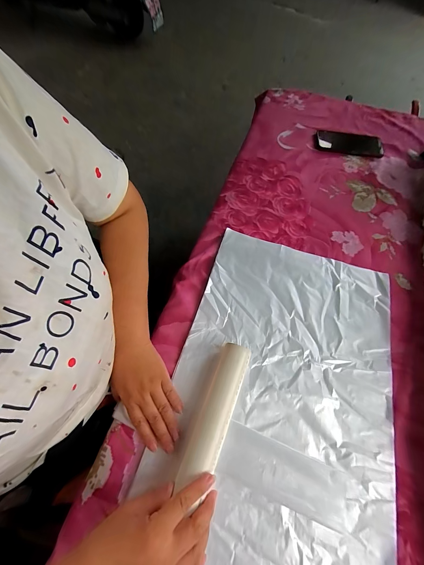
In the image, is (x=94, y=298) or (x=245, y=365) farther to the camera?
(x=245, y=365)

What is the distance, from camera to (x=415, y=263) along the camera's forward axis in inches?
18.36

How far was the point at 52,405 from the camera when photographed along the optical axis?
0.23m

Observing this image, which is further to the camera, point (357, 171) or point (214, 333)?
point (357, 171)

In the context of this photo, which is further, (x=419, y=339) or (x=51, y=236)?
(x=419, y=339)

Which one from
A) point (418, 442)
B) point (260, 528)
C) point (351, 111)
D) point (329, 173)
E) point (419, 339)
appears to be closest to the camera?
point (260, 528)

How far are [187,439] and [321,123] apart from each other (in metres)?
0.76

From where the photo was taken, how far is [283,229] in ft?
1.62

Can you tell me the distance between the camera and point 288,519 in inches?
11.34

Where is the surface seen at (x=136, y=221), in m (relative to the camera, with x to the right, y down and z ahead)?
(-0.107, -0.086, 0.344)

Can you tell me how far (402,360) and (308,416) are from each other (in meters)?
0.18

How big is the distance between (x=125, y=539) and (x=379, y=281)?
1.620 ft

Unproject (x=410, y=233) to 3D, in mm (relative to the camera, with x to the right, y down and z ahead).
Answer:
(403, -100, 497)

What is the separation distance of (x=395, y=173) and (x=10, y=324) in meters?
0.75

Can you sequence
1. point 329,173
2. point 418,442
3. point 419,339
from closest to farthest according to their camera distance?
point 418,442 < point 419,339 < point 329,173

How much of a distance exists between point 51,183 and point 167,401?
28.7 centimetres

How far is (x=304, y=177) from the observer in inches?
22.03

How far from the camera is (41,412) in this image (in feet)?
0.71

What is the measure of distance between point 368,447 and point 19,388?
1.332ft

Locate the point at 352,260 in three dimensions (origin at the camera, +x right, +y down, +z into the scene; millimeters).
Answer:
(269, -41, 467)

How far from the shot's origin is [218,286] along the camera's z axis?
424mm

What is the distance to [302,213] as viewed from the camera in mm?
515

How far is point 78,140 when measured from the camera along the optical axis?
0.24m
